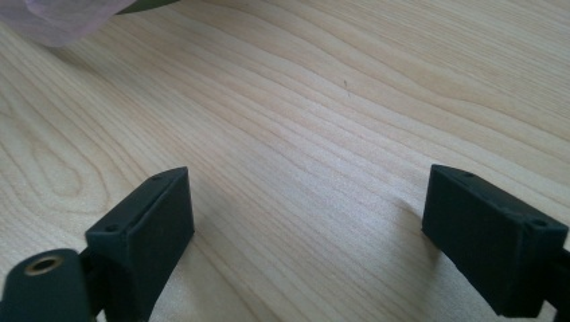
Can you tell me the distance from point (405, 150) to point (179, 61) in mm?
112

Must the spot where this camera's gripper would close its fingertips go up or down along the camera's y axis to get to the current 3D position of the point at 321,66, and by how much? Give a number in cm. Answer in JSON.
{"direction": "up", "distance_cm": 5.2}

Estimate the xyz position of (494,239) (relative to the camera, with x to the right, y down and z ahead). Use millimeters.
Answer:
(45, 17, 62)

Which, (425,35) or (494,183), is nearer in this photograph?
(494,183)

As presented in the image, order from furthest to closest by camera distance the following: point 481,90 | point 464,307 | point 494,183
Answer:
point 481,90 → point 494,183 → point 464,307

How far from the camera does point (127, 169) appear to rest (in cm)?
11.3

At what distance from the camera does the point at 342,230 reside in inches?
4.02

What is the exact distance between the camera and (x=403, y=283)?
3.68 inches

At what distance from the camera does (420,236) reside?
0.101 metres

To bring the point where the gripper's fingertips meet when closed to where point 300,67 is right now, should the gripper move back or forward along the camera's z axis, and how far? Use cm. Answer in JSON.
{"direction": "forward", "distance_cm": 2.7}

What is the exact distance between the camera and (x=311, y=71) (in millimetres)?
138

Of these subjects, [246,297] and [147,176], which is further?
[147,176]

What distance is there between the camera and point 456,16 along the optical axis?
15.8cm

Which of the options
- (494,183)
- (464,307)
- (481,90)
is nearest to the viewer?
(464,307)

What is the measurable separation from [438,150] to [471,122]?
0.022 meters

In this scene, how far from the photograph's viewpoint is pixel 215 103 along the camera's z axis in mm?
129

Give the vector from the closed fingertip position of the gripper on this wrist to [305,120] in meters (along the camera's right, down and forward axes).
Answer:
(0.000, -0.024, 0.012)

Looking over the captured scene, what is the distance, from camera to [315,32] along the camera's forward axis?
0.151 m

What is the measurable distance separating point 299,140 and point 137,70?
8.5cm

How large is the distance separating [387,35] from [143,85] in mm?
123

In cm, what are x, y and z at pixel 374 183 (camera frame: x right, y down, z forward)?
(3.4, 0.8, 11.1)

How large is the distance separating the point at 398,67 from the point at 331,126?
0.049 meters

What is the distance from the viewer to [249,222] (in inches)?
4.08

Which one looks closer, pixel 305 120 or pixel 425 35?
pixel 305 120

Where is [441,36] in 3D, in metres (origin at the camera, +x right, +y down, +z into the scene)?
(0.081, -0.064, 0.150)

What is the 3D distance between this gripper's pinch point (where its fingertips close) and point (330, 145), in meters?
0.017

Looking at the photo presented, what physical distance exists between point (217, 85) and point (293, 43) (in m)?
0.045
